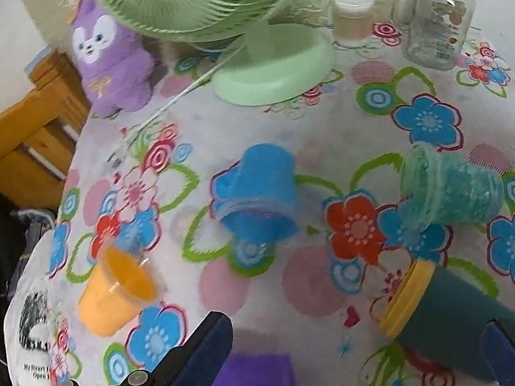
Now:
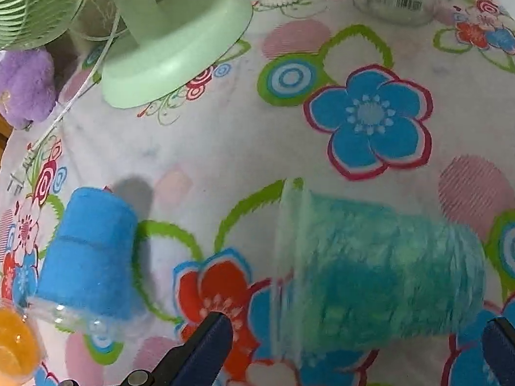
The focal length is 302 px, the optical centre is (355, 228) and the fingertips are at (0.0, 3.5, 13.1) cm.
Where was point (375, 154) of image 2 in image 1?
[435, 142]
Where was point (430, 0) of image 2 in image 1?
[455, 53]
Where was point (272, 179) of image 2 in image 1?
[381, 153]
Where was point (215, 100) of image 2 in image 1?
[329, 107]
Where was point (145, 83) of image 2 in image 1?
[266, 90]
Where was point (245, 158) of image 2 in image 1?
[361, 142]
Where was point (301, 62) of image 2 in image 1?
[382, 89]
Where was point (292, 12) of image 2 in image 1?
[364, 54]
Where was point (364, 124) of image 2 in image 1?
[426, 126]
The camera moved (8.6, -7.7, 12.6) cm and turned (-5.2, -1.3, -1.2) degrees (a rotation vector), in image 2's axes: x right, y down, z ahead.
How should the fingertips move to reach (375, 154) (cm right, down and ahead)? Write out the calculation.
Same point in image 1: (435, 142)
Lens distortion: too large to triangulate
Depth ≈ 18.0 cm
Right of the camera = (x - centre x) · depth / focal length = (375 - 355) · 18.0 / 302 = 1.2 cm
Down from the camera = (y - centre y) · depth / focal length = (154 - 228) · 18.0 / 302 = -4.4 cm
From the fingertips = (right, down, depth) - fingertips = (1.2, -4.4, 18.0) - (0.0, 3.5, 13.1) = (1.2, -7.9, 4.9) cm
Is that point where the fingertips would close? no
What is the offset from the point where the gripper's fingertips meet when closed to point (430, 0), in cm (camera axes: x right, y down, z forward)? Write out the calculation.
Same point in image 1: (455, 53)
Lens distortion: too large to triangulate
Depth ≈ 18.2 cm
Right of the camera ≈ 5.9 cm
Down from the camera ≈ -18.0 cm
From the fingertips = (right, down, depth) - fingertips = (5.9, -18.0, 18.2) - (0.0, 3.5, 13.1) = (5.9, -21.5, 5.1) cm
Is that point where the fingertips would close? no
